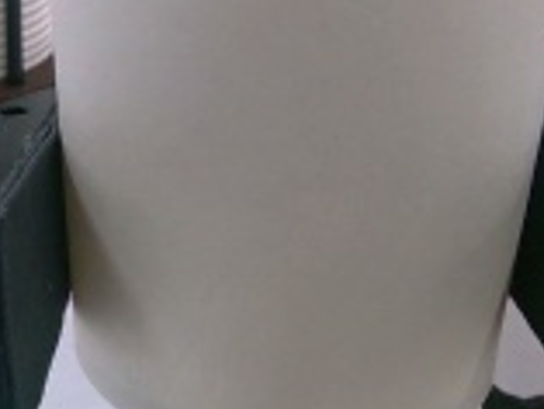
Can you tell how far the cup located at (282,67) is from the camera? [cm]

7.1

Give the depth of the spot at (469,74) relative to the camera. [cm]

7.5

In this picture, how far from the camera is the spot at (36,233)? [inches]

3.3

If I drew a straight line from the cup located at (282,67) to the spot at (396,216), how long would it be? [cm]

2.0

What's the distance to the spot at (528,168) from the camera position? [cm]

9.0

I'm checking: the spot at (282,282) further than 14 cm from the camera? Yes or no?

no

